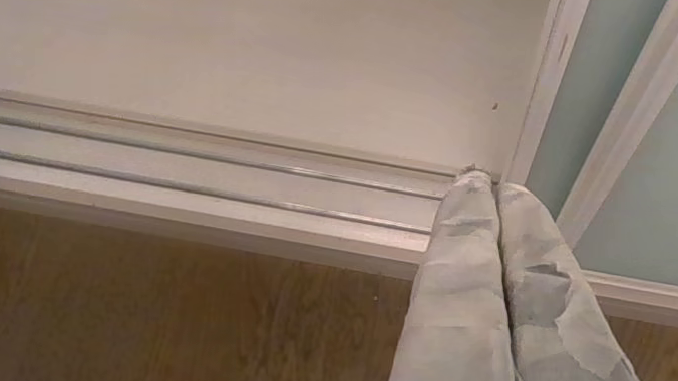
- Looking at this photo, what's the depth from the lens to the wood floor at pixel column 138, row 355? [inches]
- About 28.5 in from the camera.
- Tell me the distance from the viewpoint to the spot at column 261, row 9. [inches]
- Around 31.9 in.
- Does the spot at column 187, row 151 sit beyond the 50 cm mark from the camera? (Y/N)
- Y
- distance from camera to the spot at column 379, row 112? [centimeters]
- 73.5 cm or so.
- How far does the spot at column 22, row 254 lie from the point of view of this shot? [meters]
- 0.791 m from the camera.
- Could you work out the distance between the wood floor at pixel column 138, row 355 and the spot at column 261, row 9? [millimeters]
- roughly 425 mm
